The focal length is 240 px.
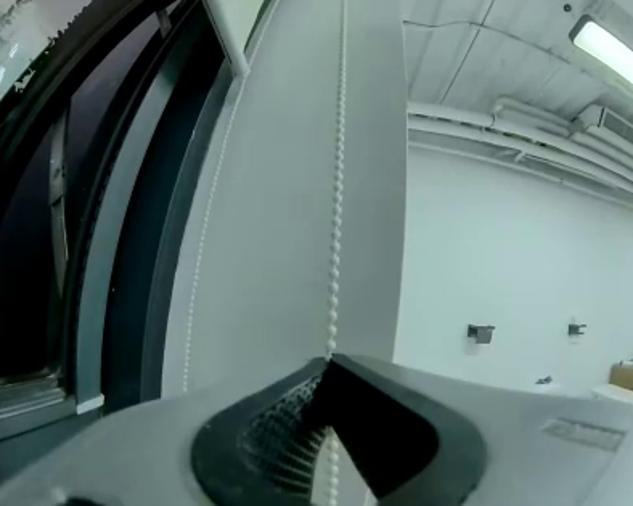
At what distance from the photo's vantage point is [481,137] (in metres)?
1.497

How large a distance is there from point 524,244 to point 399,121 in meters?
2.224

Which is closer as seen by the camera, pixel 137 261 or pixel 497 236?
pixel 137 261

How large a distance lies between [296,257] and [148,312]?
0.148 meters

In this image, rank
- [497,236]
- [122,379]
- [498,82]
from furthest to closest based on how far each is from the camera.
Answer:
1. [497,236]
2. [498,82]
3. [122,379]

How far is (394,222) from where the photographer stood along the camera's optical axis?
0.228m

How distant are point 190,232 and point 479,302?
2.031 meters

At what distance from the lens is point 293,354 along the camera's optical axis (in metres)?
0.203

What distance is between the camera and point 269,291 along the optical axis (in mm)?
221

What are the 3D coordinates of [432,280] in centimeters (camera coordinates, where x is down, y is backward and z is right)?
(20.9, -171.0, 87.2)

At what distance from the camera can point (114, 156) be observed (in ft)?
0.565

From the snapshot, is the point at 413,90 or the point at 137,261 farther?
the point at 413,90

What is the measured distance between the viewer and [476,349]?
159.5 centimetres

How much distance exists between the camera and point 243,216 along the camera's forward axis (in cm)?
23.7

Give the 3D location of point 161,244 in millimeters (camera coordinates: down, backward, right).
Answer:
(-7, -204, -145)

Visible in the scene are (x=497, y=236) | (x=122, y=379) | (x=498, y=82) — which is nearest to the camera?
(x=122, y=379)

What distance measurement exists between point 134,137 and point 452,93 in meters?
2.173

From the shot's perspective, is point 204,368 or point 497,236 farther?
point 497,236

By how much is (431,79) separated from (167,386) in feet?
7.092

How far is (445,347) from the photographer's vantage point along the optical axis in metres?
1.620

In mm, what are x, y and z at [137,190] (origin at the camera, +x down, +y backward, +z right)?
(-62, -208, -181)

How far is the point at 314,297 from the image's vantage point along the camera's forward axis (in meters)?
0.216

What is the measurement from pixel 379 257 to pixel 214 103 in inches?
9.97
